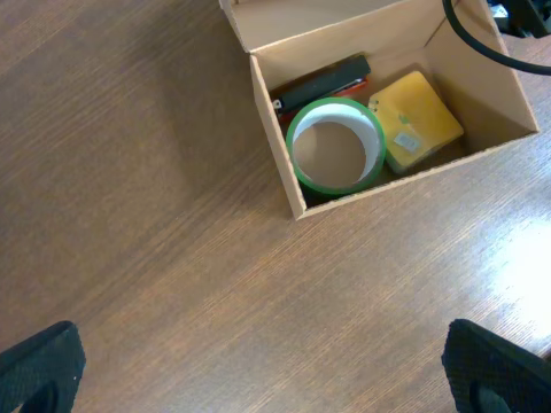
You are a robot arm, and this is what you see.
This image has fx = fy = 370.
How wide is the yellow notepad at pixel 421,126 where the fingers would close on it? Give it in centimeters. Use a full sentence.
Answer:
Edge to edge, the yellow notepad at pixel 421,126 spans 6.5 cm.
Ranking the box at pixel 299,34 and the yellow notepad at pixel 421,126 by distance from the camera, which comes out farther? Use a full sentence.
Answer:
Measured from the camera, the farther of the box at pixel 299,34 and the yellow notepad at pixel 421,126 is the yellow notepad.
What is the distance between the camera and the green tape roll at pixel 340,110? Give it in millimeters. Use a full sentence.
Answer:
The camera sees the green tape roll at pixel 340,110 at a depth of 352 mm.
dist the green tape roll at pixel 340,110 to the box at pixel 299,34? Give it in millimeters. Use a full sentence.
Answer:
Going straight from the green tape roll at pixel 340,110 to the box at pixel 299,34 covers 85 mm.
